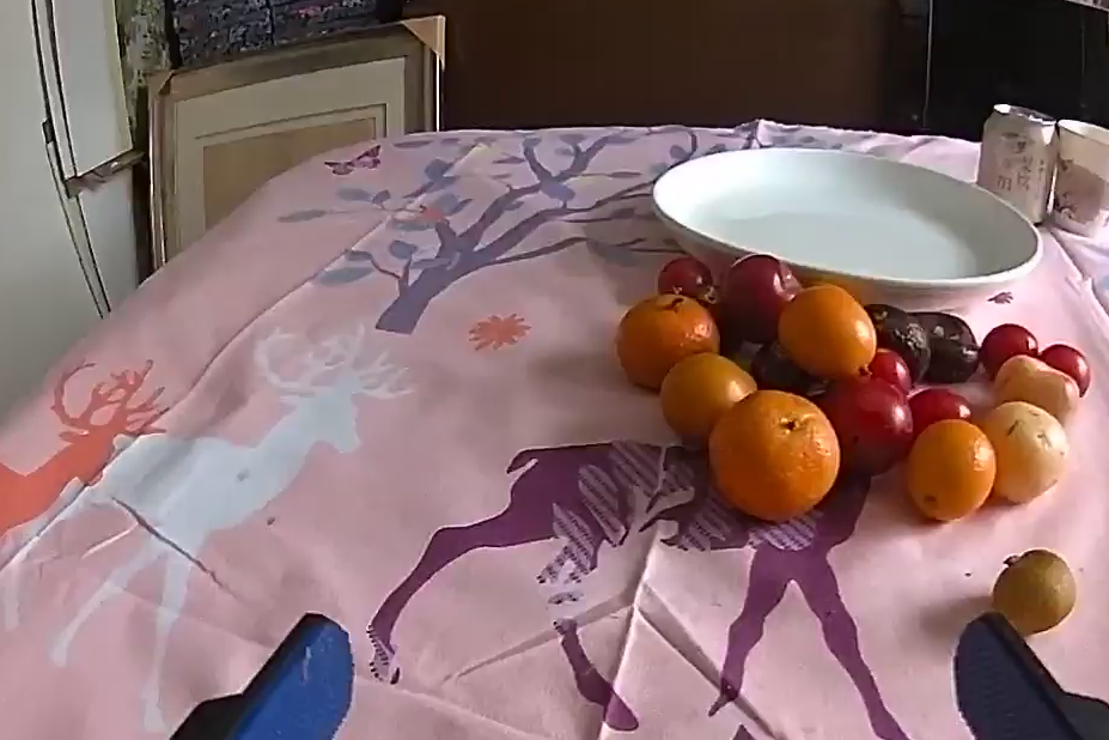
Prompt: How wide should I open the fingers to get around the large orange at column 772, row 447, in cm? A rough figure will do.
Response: Around 5 cm

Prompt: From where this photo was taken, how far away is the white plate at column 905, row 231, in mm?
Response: Around 497 mm

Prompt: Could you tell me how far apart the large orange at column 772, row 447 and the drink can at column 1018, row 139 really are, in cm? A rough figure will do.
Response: Around 42 cm

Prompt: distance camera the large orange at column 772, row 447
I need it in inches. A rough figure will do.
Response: Around 10 in

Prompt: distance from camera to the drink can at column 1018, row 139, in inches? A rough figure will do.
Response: Around 20 in

